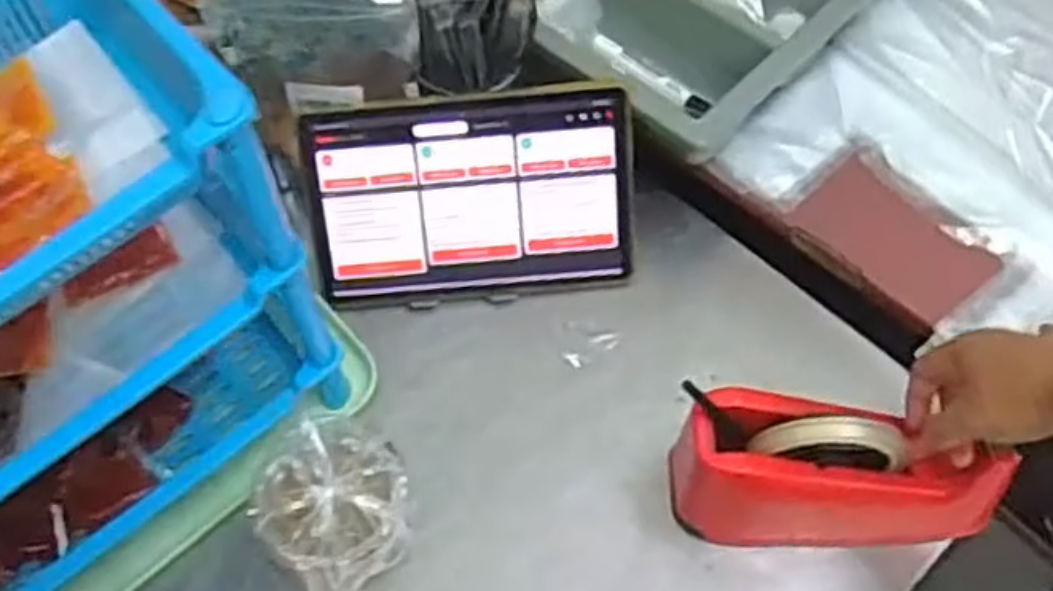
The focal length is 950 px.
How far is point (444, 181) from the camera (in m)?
0.746
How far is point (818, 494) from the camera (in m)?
0.594
